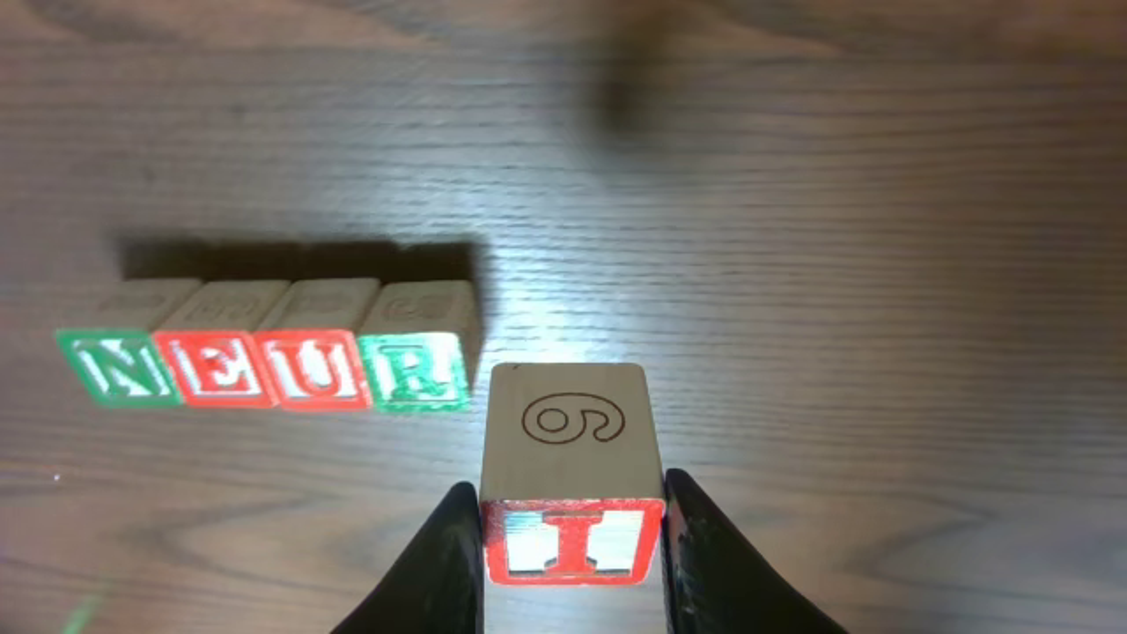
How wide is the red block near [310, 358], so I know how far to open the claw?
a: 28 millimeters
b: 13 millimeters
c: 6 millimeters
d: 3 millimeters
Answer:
a
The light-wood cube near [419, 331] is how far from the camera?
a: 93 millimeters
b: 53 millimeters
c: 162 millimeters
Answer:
c
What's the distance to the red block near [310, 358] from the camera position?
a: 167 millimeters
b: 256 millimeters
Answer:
a
